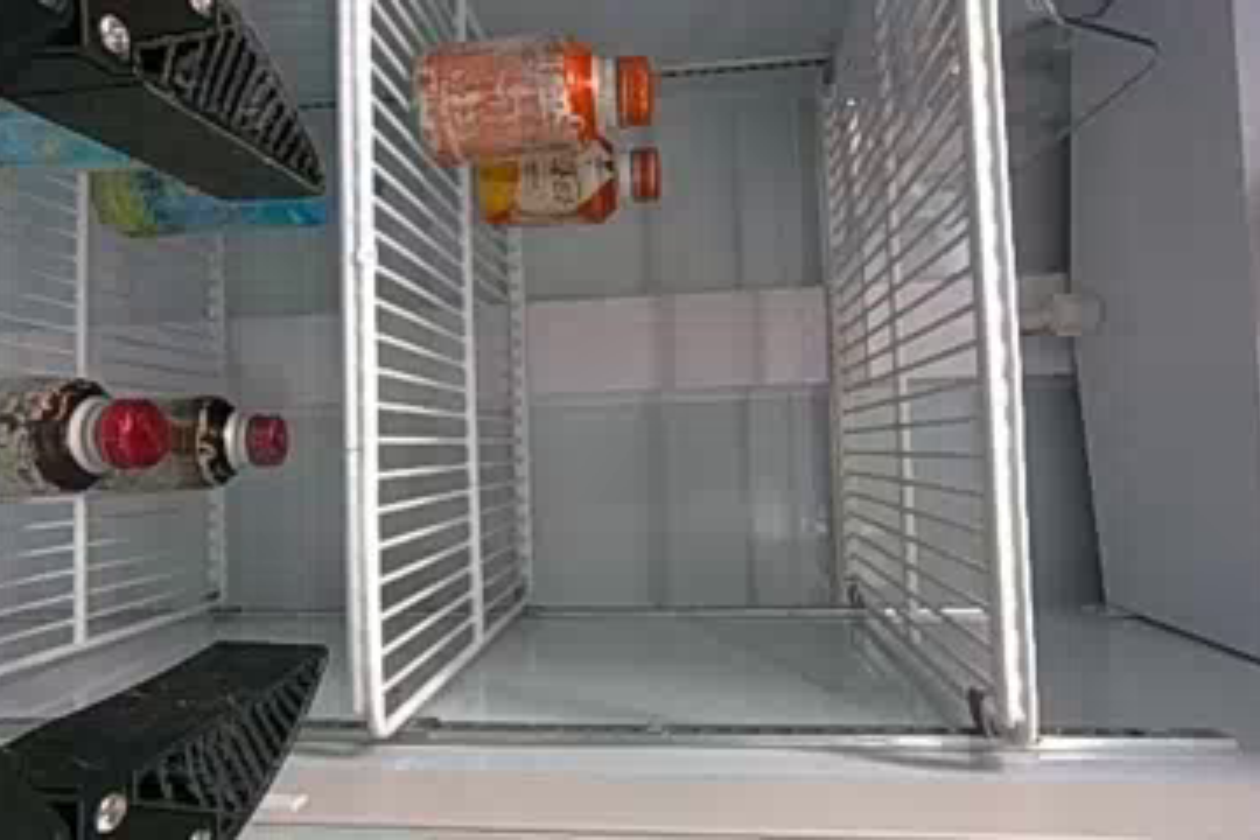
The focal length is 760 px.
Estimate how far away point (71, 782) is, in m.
0.100
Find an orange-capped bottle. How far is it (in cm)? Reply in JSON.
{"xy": [551, 187], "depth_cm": 52.9}
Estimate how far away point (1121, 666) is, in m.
0.448
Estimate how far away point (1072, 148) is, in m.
0.614
